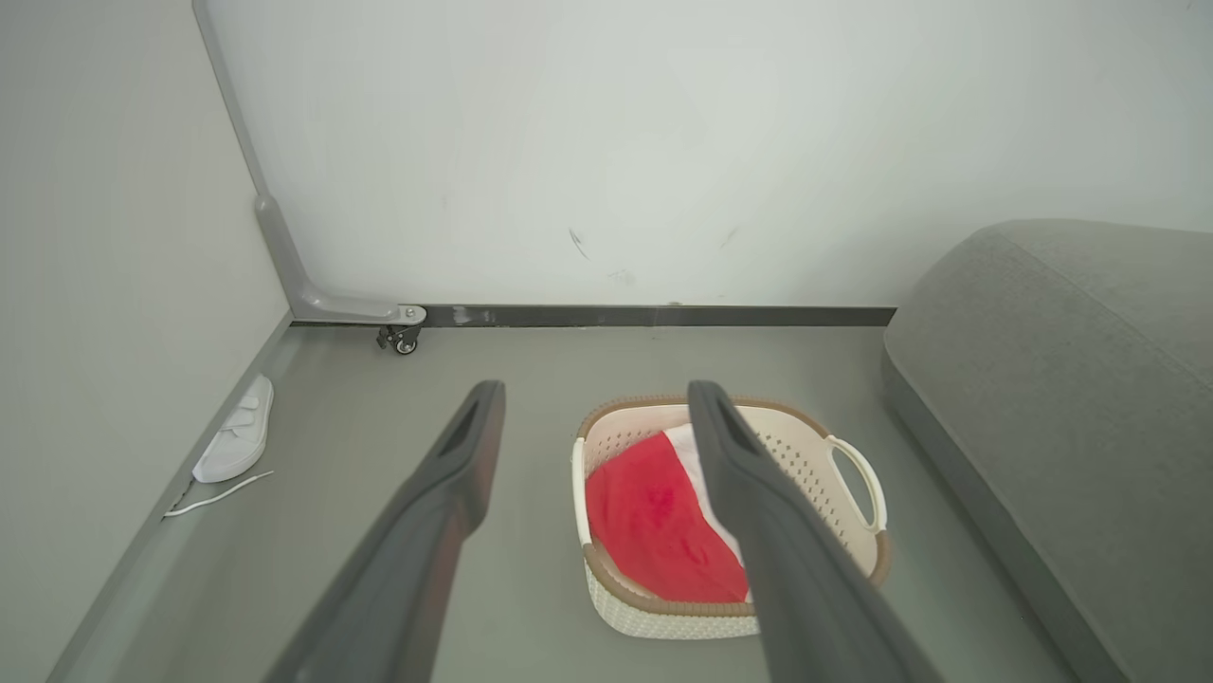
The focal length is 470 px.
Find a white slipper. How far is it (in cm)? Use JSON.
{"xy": [238, 444], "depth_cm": 58.3}
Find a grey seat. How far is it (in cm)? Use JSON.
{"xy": [1050, 333], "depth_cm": 47.5}
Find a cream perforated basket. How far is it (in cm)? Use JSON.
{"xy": [642, 615], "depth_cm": 36.9}
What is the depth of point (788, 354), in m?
0.874
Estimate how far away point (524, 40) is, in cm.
57.9
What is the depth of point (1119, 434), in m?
0.402
